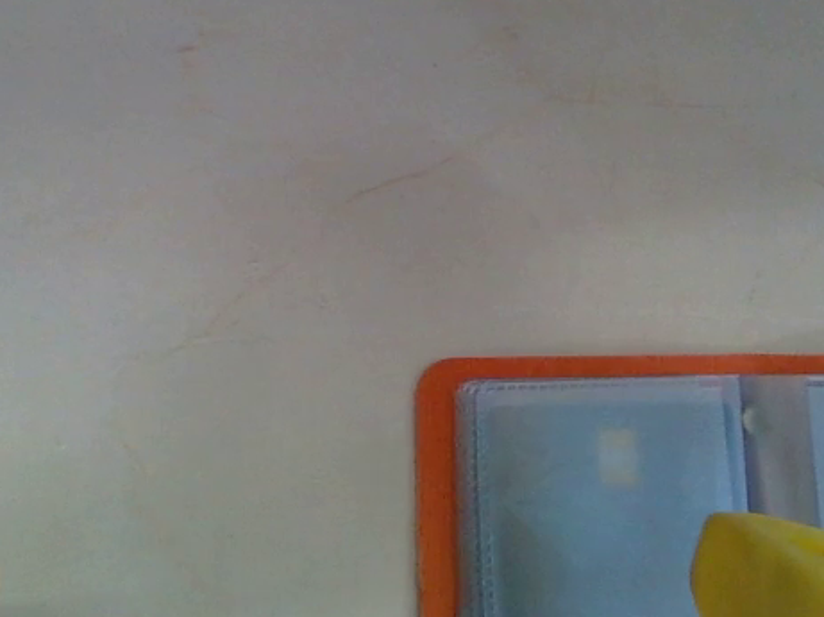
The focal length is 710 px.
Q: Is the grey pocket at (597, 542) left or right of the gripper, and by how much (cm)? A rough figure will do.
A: Something like 5 cm to the right.
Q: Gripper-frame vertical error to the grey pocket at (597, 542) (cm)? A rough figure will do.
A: Move 3 cm down.
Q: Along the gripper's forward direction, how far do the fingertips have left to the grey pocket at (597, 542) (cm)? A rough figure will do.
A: Approx. 3 cm.
